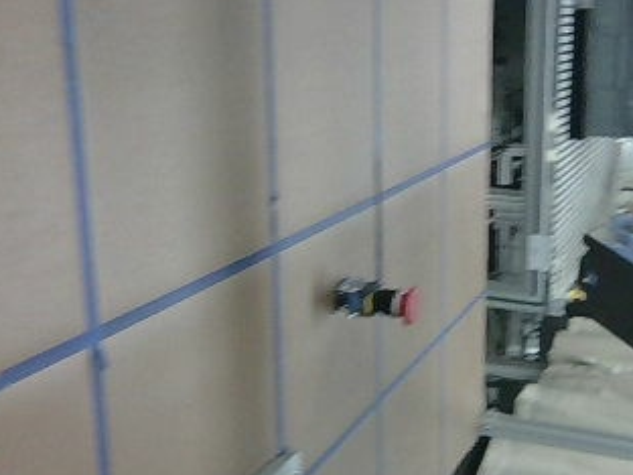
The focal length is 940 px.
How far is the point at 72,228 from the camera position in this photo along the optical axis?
49.3 cm

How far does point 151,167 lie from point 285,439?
284mm

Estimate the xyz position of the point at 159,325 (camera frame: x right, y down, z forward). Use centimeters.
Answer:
(-9.0, 5.1, 56.4)

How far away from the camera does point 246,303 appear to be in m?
0.652

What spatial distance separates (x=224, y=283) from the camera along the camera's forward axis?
0.624 metres

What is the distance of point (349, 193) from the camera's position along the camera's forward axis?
763 millimetres

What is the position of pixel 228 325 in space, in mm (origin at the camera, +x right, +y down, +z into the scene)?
(-57, 58, 636)

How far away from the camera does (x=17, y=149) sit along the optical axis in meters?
0.457

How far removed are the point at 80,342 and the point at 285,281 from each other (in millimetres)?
215

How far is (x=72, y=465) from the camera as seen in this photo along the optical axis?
515 mm

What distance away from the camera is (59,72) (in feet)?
1.546

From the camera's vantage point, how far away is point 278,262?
0.686 m

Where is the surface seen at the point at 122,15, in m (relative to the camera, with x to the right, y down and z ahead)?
(-0.099, -0.115, 0.504)

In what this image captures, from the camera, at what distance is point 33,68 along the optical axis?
45.7 cm
